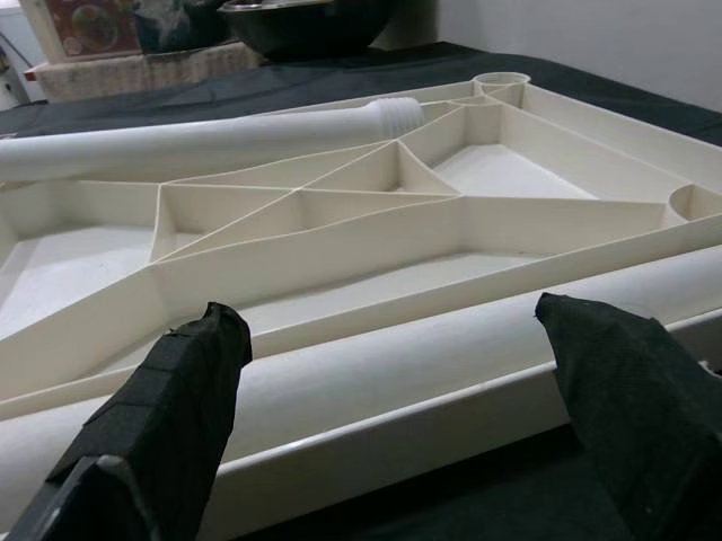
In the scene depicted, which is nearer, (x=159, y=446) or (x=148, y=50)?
(x=159, y=446)

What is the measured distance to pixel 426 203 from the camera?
239mm

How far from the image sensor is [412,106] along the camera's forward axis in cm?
34.8

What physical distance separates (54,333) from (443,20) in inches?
32.30

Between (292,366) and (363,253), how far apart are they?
4.02 inches

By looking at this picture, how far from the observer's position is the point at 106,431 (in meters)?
0.060

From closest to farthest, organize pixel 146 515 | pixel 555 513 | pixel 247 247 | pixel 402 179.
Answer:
1. pixel 146 515
2. pixel 555 513
3. pixel 247 247
4. pixel 402 179

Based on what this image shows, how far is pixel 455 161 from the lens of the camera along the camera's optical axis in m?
0.357

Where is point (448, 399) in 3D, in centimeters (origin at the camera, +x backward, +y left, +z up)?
(-13.9, -2.3, -3.9)

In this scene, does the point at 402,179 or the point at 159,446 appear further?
the point at 402,179

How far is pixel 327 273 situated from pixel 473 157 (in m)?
0.185

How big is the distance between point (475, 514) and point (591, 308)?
0.283 ft

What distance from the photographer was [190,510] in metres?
0.072

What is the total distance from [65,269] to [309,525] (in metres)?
0.226

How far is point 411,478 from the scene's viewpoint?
150 mm

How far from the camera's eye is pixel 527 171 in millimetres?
333

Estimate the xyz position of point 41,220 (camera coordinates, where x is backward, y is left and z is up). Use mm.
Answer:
(-320, 230, 34)

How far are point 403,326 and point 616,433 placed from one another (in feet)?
0.288

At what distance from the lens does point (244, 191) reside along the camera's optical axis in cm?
27.7

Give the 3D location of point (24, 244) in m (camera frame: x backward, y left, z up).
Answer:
(-0.308, 0.233, 0.017)

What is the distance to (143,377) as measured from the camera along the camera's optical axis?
6.9cm

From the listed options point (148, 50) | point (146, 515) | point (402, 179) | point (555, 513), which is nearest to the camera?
point (146, 515)

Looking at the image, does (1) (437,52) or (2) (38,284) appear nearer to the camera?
(2) (38,284)
